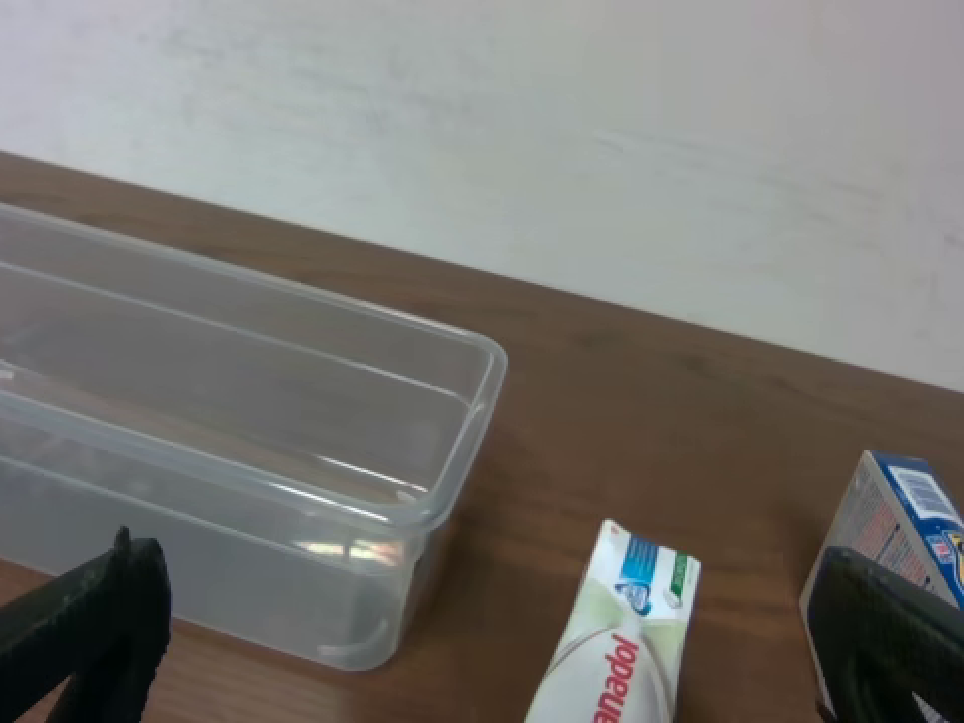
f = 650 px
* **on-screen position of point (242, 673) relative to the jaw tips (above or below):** below
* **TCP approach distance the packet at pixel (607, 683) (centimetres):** 10
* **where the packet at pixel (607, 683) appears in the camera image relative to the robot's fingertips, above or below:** below
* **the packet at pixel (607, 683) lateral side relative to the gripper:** right
